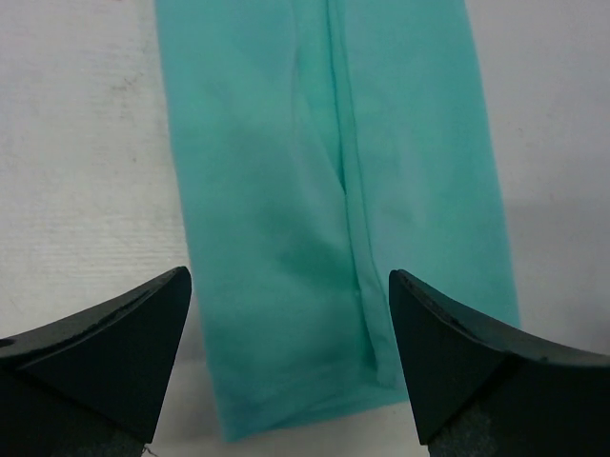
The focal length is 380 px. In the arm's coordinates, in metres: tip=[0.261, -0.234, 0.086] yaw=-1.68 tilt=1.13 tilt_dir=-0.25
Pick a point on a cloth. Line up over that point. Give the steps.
Cloth: pixel (331, 147)
Going straight down, the gripper lands at: (262, 288)
Error right in the image ~ 0.040 m
Error up in the image ~ 0.090 m
Image right, in the arm's axes = (cos(yaw), sin(yaw)) = (cos(-1.68), sin(-1.68)) = (-0.109, -0.994)
Image up, in the arm's axes = (-sin(yaw), cos(yaw)) = (0.994, -0.109)
Move = error right * image right + error up * image up = 0.040 * (-0.109, -0.994) + 0.090 * (0.994, -0.109) = (0.085, -0.050) m
New position = tip + move = (0.261, -0.234) + (0.085, -0.050) = (0.346, -0.284) m
Distance to move = sqrt(0.085**2 + (-0.050)**2) = 0.099 m
Lined up already (within 0.02 m)? 0.099 >= 0.02, so no
